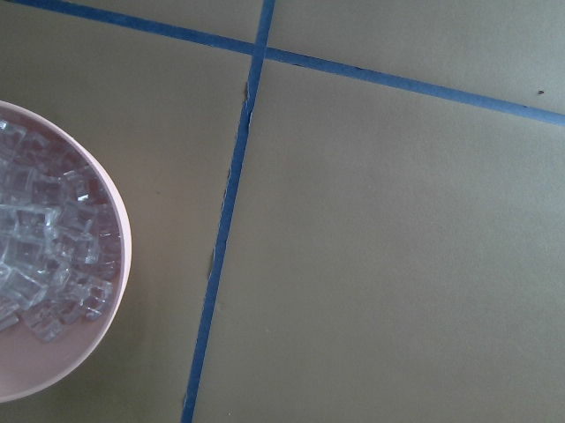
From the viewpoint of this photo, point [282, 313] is thirty-eight centimetres away.
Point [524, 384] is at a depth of forty centimetres.
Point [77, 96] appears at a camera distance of thirty-five centimetres.
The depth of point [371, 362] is thirty-eight centimetres.
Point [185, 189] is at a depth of thirty-six centimetres.
